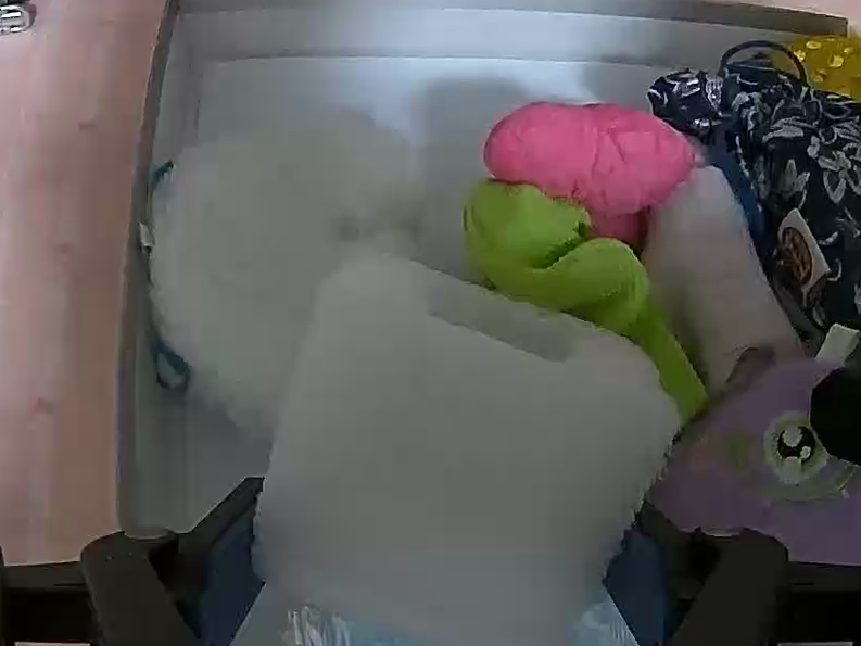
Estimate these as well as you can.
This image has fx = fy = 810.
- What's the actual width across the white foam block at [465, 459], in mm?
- 58 mm
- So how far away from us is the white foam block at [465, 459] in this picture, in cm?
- 12.5 cm
